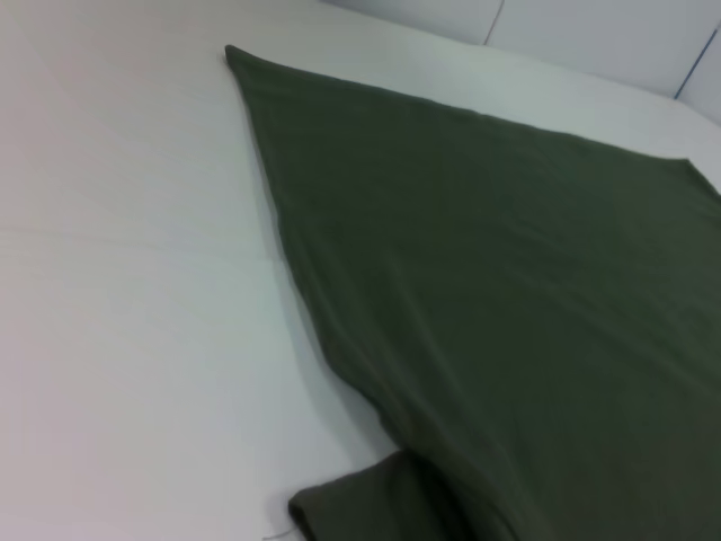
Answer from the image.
(1) Measure how far the spot at pixel x=512, y=143 and the spot at pixel x=714, y=222 are from each other.
Options: 10 centimetres | 20 centimetres | 42 centimetres
Solution: 20 centimetres
(2) hey which is further back, the spot at pixel x=364, y=312 or the spot at pixel x=569, y=237
Options: the spot at pixel x=364, y=312 | the spot at pixel x=569, y=237
Solution: the spot at pixel x=569, y=237
(3) Is it more than 100 centimetres from the camera to the spot at pixel x=512, y=143?
Options: No | Yes
Solution: No
(4) What distance separates the spot at pixel x=717, y=441 from the camera?
Options: 35 centimetres | 61 centimetres
Solution: 35 centimetres
(5) the depth at the spot at pixel x=714, y=222?
Options: 64 centimetres | 40 centimetres
Solution: 64 centimetres
(6) Does the spot at pixel x=362, y=222 lie beyond 20 centimetres of the camera?
Options: No | Yes
Solution: Yes
